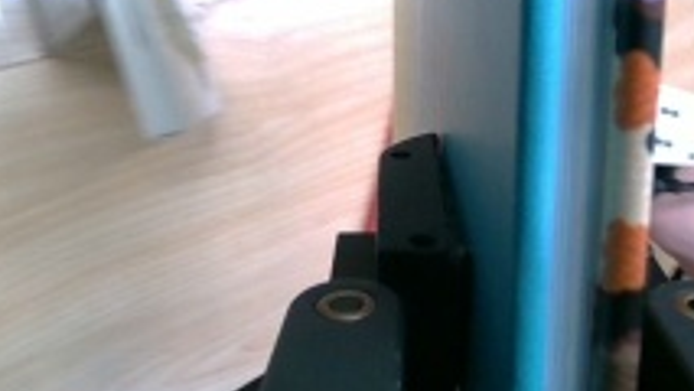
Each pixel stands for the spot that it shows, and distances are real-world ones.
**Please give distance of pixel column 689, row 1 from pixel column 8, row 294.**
636 mm

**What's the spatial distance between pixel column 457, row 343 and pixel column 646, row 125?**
37 mm

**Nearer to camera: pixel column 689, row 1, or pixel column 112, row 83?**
Pixel column 112, row 83

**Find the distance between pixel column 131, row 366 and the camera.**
413 mm

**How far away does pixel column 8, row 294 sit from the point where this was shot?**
381 mm

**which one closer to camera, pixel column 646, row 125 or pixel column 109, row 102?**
Pixel column 646, row 125

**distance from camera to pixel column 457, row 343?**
85 mm

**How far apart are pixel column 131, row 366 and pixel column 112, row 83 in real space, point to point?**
160 mm

